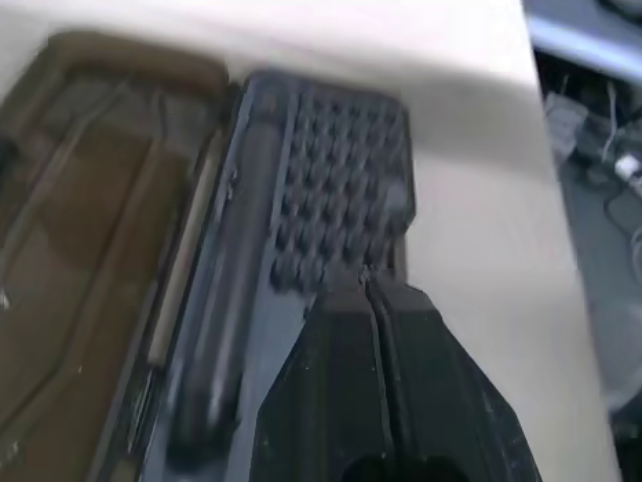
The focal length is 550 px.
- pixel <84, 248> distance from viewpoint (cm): 19
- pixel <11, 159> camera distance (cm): 20
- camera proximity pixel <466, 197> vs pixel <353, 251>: pixel <353, 251>
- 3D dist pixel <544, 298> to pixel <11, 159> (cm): 22
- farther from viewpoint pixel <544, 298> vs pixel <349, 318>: pixel <544, 298>
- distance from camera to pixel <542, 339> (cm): 21
